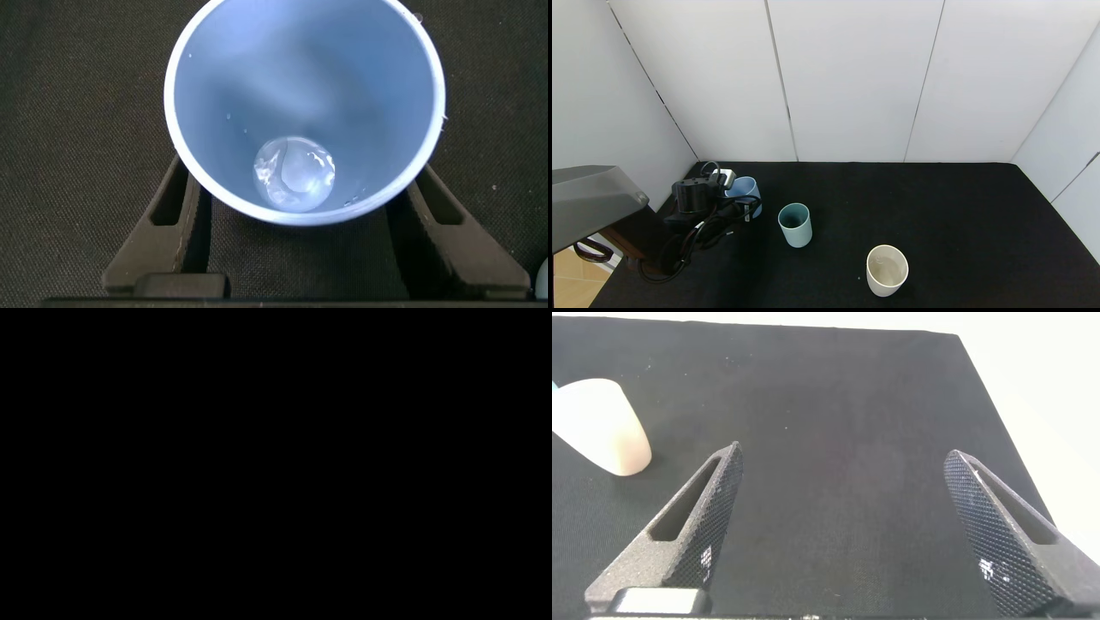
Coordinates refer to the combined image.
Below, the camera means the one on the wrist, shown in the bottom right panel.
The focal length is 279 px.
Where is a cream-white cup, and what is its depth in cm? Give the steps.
Position in the image: (599, 423)
Edges: (573, 382), (620, 475)
Span in pixels = √((620 - 573)² + (475 - 382)²) = 104 px
Real span ≈ 11.3 cm
Distance = focal length × real span / span in pixels = 279 × 11.3 / 104 = 30.3 cm
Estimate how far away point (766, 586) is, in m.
0.270
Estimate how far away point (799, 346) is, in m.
0.568
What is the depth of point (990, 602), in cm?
26.7
